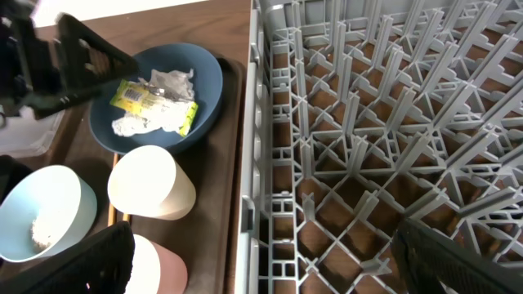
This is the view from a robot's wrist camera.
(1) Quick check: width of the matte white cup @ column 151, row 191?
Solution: roughly 92 millimetres
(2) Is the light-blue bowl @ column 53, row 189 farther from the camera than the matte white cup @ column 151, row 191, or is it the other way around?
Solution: The light-blue bowl sits farther back.
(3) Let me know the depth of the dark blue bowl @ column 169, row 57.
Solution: Roughly 419 millimetres.
